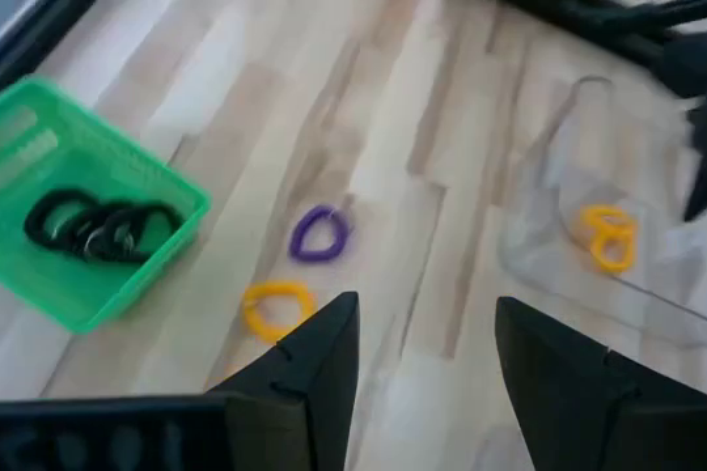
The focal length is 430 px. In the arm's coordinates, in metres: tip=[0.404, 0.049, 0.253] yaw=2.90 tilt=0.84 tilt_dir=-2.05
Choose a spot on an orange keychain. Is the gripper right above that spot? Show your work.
Orange keychain: pixel (276, 309)
Going straight down, the gripper lands at: (330, 403)
Offset right in the picture ≈ -0.046 m
Offset up in the picture ≈ 0.067 m
Picture right, in the arm's axes = (cos(yaw), sin(yaw)) = (cos(2.90), sin(2.90)) = (-0.971, 0.239)
Picture up, in the arm's axes = (-sin(yaw), cos(yaw)) = (-0.239, -0.971)
Move = offset right × picture right + offset up × picture up = -0.046 × (-0.971, 0.239) + 0.067 × (-0.239, -0.971) = (0.029, -0.076) m
New position = tip + move = (0.404, 0.049) + (0.029, -0.076) = (0.433, -0.027) m
Length of the move = √(0.029² + (-0.076)²) = 0.081 m
Lined up (within 0.02 m)? 0.081 ≥ 0.02, so no
